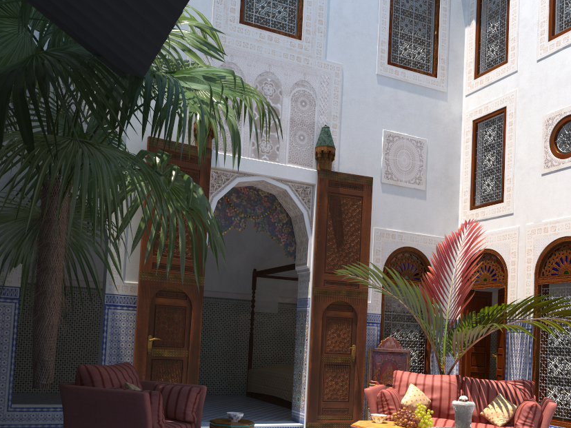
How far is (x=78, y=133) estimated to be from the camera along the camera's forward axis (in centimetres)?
451

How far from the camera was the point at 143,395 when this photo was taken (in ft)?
10.9

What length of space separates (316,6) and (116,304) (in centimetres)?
349

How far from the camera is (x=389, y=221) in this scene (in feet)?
20.5

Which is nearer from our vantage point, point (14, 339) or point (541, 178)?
point (14, 339)

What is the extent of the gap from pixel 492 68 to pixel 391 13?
1193 millimetres

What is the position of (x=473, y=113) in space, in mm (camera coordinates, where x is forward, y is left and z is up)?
(6716, -2000, 1052)

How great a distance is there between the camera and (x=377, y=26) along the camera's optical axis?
656cm

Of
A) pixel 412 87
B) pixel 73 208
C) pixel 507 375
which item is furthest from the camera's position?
pixel 412 87

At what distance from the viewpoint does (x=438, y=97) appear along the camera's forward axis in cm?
677

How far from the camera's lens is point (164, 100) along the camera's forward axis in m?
5.42

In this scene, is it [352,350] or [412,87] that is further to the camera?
[412,87]

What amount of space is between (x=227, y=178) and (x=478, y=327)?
2518mm

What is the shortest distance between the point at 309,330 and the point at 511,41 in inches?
139

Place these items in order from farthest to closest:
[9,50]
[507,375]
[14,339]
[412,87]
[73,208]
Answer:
[412,87], [507,375], [14,339], [9,50], [73,208]

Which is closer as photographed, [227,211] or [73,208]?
[73,208]

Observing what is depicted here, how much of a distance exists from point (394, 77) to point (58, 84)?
3655 millimetres

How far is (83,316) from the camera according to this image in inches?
291

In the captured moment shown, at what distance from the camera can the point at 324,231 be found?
5.80 metres

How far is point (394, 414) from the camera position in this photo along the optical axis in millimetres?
4135

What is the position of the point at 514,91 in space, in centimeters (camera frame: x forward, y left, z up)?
(623, -224, 118)

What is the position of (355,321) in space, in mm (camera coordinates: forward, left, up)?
(5767, -677, -1035)

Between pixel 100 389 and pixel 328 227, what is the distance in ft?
9.71
